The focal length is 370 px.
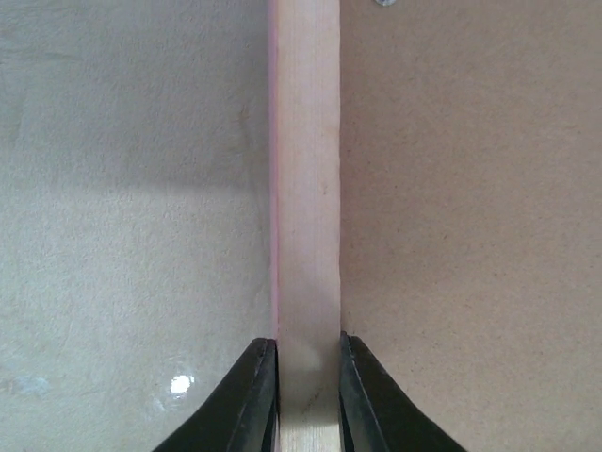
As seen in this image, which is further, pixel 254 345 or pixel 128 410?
pixel 128 410

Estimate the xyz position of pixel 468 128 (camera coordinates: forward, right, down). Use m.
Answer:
(0.149, 0.068, -0.040)

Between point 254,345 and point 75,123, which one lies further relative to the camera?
point 75,123

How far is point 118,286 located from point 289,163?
0.104m

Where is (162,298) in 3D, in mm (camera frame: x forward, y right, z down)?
(152, -57, 30)

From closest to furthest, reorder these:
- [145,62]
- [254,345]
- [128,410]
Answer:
[254,345], [145,62], [128,410]

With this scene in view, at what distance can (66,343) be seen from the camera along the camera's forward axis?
6.00 inches

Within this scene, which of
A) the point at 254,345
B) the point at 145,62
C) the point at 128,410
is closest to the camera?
the point at 254,345

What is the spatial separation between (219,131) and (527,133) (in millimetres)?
124

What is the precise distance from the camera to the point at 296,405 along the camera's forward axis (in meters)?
0.088

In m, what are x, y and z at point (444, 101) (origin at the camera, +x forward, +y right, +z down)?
(0.147, 0.058, -0.050)

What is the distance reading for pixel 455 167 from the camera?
0.151m

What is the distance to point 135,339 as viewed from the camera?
0.155 meters

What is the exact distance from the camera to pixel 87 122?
0.452 ft

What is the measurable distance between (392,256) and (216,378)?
9.4cm

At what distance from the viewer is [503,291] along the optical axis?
158 mm

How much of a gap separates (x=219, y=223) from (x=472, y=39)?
12.4 cm

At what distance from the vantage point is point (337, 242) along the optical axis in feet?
0.286

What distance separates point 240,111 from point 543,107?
0.404 feet

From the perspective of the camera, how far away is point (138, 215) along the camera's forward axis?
14.6cm

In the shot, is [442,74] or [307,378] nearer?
[307,378]

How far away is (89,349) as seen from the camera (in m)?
0.154
